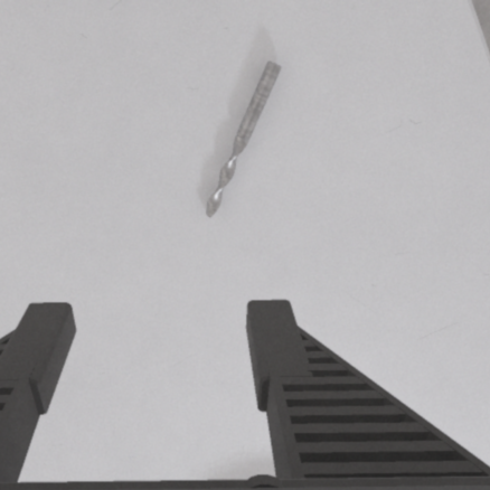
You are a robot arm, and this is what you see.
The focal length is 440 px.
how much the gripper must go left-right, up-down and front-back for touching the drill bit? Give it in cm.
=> right by 2.5, then up by 2.7, then forward by 6.8
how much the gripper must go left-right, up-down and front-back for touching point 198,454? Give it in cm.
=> right by 0.9, then down by 14.7, then forward by 6.8
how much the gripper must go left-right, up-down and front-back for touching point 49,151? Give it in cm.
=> left by 4.4, then up by 2.0, then forward by 7.1
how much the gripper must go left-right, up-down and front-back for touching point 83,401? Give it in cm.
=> left by 4.8, then down by 10.5, then forward by 6.8
